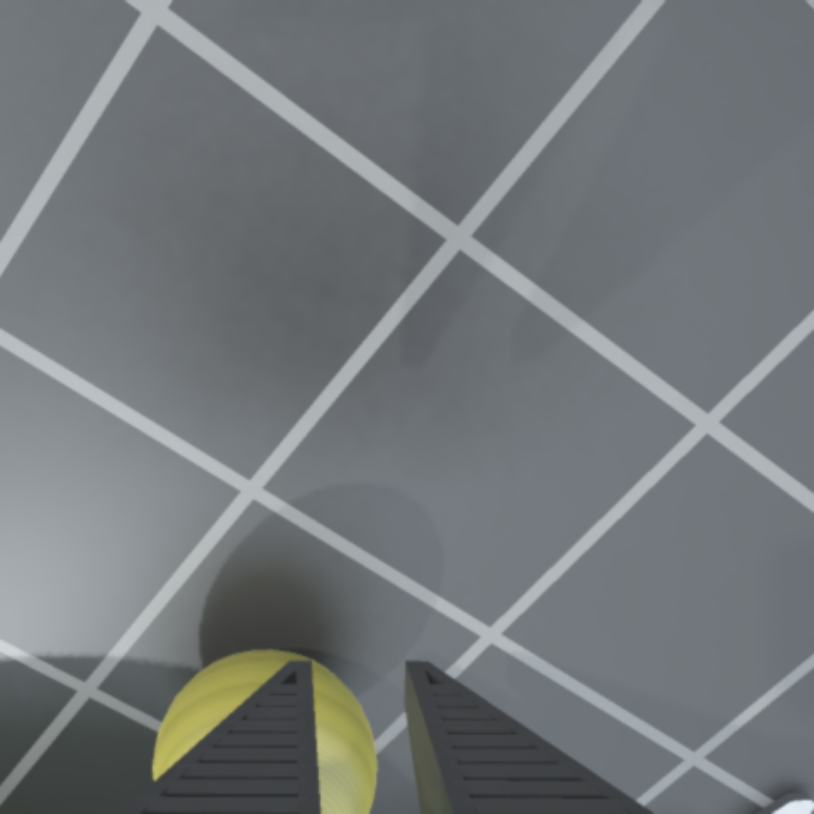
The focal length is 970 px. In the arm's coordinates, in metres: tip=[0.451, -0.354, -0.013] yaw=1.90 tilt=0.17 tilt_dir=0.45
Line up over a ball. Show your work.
Ball: at (334, 724)
Where the gripper would land: (340, 537)
Error right in the image ≈ -0.003 m
Error up in the image ≈ -0.020 m
Image right, in the arm's axes = (cos(yaw), sin(yaw)) = (cos(1.90), sin(1.90)) = (-0.323, 0.946)
Image up, in the arm's axes = (-sin(yaw), cos(yaw)) = (-0.946, -0.323)
Move = error right * image right + error up * image up = -0.003 * (-0.323, 0.946) + (-0.020) * (-0.946, -0.323) = (0.020, 0.004) m
Goal = tip + move = (0.451, -0.354) + (0.020, 0.004) = (0.471, -0.350) m
Length of the move = sqrt(0.020^2 + 0.004^2) = 0.02040 m
Lined up to begin with (within 0.02 m)? 0.02040 >= 0.02, so no
